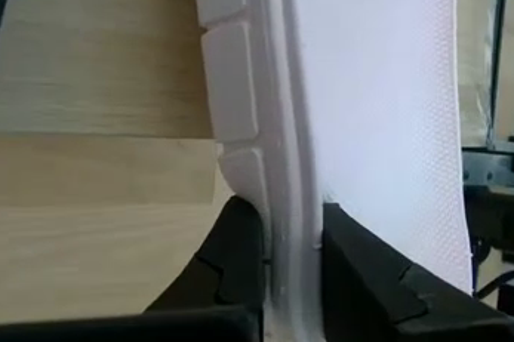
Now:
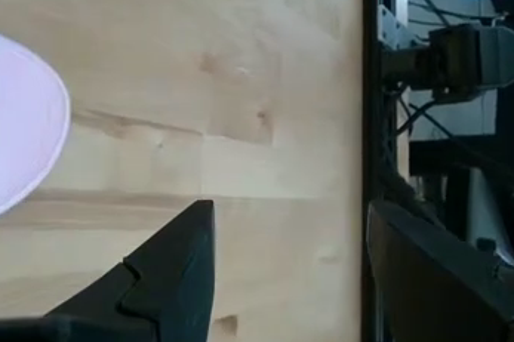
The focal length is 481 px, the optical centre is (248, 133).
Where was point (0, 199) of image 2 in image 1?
out of view
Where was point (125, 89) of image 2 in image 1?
out of view
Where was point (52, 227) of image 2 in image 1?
out of view
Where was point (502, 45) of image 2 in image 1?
out of view
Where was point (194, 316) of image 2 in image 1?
on the gripper
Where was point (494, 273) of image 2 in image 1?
on the gripper
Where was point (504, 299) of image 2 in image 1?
on the gripper
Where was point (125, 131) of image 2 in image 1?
out of view
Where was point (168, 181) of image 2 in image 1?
out of view
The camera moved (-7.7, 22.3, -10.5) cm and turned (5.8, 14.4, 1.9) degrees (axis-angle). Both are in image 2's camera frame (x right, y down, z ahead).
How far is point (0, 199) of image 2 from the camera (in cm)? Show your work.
Same point in image 1: out of view, so can't triangulate
Estimated depth ~ 21.7 cm
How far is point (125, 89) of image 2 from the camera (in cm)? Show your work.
Same point in image 1: out of view, so can't triangulate
Estimated depth ~ 31.1 cm
